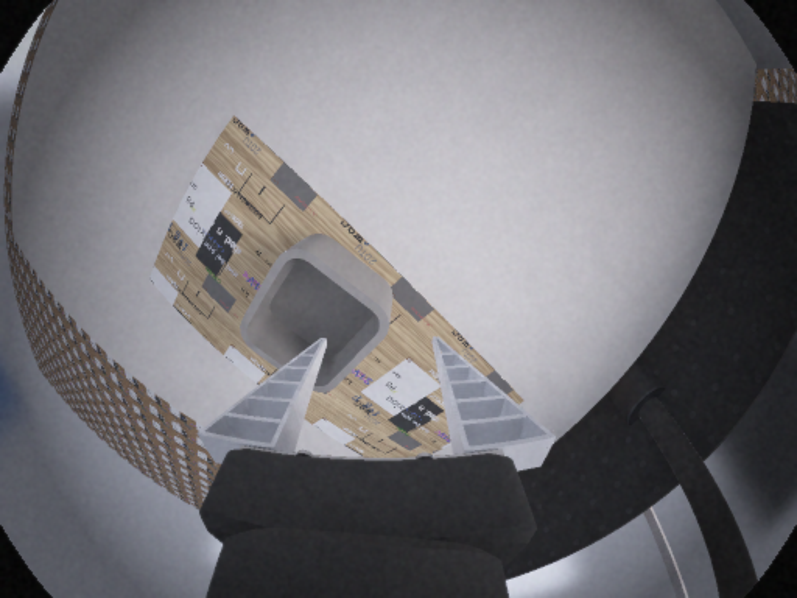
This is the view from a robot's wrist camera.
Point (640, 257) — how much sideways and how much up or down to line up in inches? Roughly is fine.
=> right 11 and up 1
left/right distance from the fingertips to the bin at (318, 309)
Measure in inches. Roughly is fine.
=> left 3
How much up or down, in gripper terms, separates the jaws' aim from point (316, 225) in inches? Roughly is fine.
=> up 2
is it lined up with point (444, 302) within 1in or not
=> no
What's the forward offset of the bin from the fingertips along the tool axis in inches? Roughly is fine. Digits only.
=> 5
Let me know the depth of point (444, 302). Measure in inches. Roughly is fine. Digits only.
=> 11
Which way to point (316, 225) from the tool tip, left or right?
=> left
